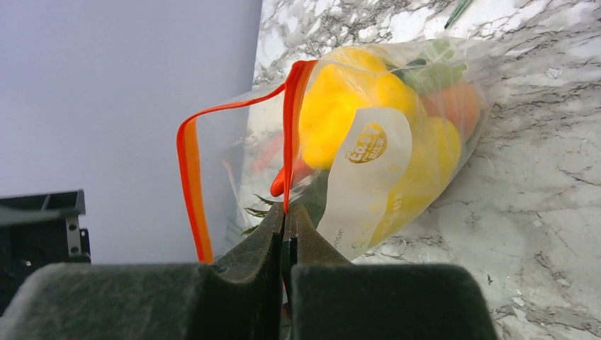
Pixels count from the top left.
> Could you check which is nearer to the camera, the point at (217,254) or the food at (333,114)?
the food at (333,114)
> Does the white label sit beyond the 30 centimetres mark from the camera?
no
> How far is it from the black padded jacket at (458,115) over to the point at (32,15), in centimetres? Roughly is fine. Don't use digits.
not in view
